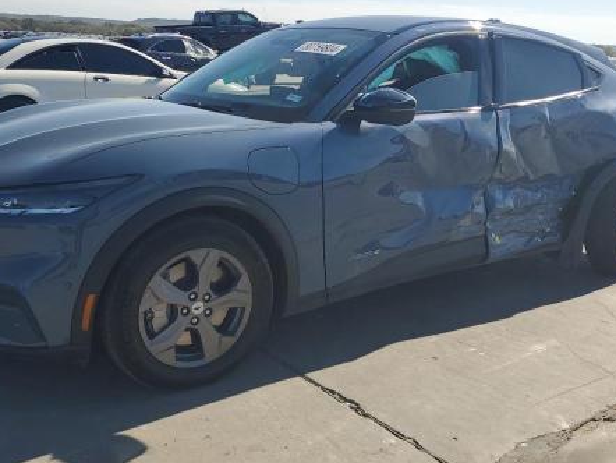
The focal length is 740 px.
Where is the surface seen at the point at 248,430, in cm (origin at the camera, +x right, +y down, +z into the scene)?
(-24, 79, 298)

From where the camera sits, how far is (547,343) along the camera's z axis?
4006 mm

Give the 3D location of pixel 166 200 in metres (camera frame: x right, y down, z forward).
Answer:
(-0.57, -0.13, 2.98)

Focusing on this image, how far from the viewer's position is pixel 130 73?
9431mm

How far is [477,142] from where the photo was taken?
4.10 metres

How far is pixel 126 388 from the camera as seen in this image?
3.27 metres

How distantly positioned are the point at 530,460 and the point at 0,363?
7.64 ft

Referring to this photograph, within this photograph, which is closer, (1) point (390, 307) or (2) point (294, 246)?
(2) point (294, 246)

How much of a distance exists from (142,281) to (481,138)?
2.11m

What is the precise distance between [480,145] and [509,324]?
1.02 m

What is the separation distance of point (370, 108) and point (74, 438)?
1.92m

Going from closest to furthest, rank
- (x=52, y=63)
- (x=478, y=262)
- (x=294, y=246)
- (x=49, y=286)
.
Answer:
(x=49, y=286) < (x=294, y=246) < (x=478, y=262) < (x=52, y=63)

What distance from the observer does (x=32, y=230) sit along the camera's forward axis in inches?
111

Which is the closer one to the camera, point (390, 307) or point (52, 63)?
point (390, 307)

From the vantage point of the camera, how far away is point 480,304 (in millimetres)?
4523

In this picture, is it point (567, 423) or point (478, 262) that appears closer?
point (567, 423)

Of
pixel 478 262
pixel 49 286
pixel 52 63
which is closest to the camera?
pixel 49 286

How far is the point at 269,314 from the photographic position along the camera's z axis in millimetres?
3414

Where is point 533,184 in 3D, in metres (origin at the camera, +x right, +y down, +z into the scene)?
(1.33, -0.28, 4.43)

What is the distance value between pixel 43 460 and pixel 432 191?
2.26 m

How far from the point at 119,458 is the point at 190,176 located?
44.2 inches

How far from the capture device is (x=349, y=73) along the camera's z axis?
3679 millimetres

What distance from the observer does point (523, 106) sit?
173 inches
